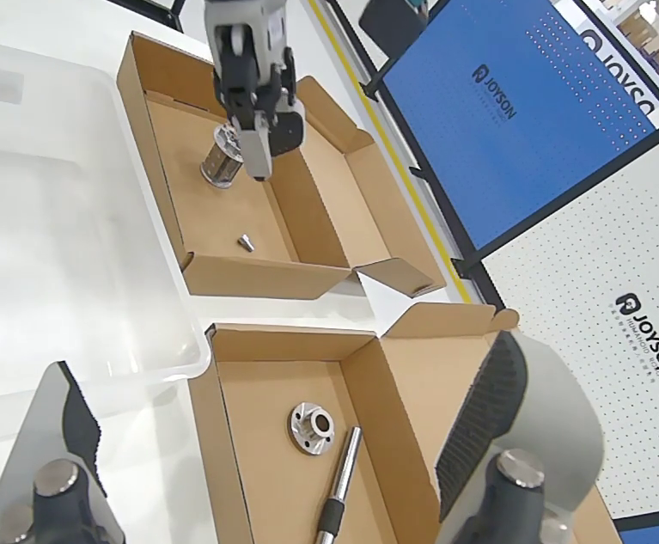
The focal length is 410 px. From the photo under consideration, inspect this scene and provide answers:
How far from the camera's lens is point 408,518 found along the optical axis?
1.262 feet

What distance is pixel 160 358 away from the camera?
33.8cm

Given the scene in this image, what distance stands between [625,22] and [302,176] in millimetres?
4693

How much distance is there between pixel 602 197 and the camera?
6.610ft

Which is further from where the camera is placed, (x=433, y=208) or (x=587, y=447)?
(x=433, y=208)

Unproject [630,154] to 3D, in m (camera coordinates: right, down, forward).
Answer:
(1.337, -0.520, 1.945)

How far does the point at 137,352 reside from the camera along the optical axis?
1.136 ft

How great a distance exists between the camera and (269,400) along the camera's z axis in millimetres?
399

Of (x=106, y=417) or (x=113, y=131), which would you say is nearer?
(x=106, y=417)

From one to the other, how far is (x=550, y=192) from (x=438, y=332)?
196.6 cm

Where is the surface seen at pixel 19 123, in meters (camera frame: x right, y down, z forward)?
(-0.299, -0.143, 0.383)

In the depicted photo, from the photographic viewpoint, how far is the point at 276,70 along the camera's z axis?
0.999ft

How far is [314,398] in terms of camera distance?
0.44 metres

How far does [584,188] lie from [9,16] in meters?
2.25

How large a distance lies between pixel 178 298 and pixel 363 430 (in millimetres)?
253

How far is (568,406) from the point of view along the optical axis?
80 millimetres

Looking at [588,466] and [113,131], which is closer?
[588,466]

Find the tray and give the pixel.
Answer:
[1, 403]
